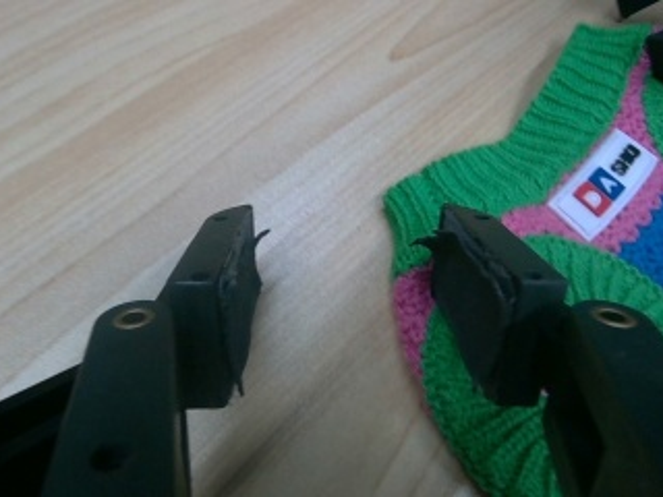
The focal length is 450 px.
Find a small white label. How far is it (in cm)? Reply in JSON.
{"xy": [599, 191], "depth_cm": 11.9}
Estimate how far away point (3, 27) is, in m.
0.143
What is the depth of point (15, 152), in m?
0.123
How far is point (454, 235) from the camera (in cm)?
8.9
